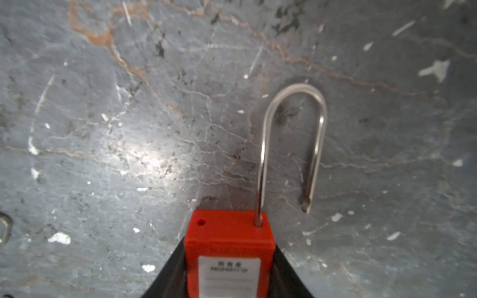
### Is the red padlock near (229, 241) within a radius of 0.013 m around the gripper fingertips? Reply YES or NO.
NO

